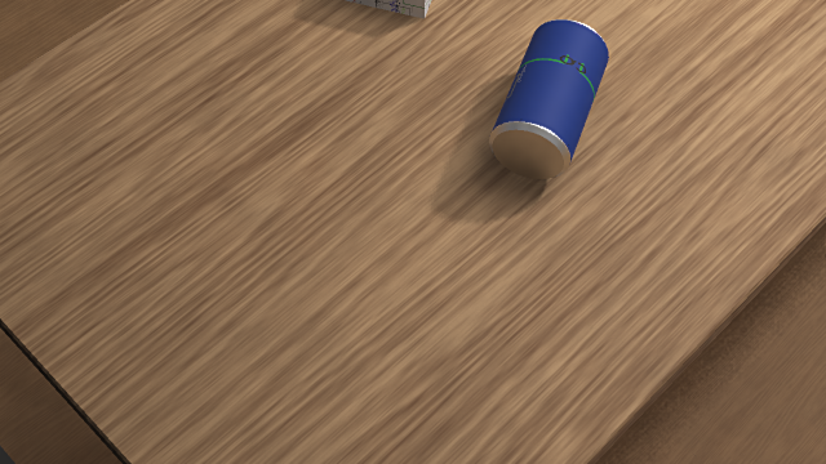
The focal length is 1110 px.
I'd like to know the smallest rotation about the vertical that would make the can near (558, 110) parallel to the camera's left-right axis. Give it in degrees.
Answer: 69°
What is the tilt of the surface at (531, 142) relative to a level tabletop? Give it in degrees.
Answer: 90°
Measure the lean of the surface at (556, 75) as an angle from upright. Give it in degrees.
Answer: 86°
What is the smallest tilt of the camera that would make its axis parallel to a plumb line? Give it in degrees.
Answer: 33°
